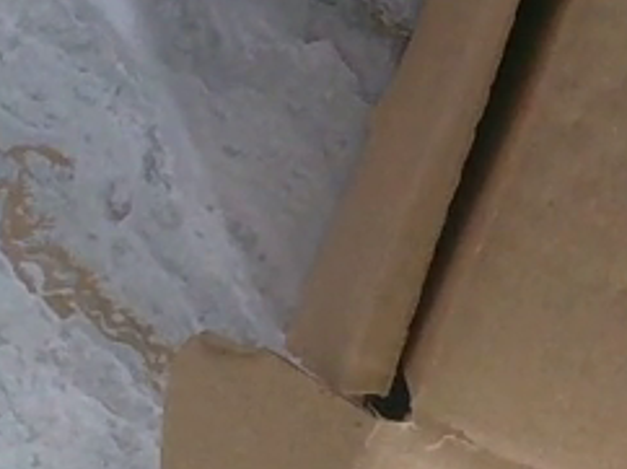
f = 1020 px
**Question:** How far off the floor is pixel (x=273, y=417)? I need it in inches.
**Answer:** 1.8

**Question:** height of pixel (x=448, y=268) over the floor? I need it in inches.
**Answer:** 2.2

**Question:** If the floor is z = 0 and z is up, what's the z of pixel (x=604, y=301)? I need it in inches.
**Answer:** 2.3

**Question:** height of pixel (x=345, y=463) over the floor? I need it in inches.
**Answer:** 2.3

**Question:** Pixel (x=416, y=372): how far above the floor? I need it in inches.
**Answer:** 2.3

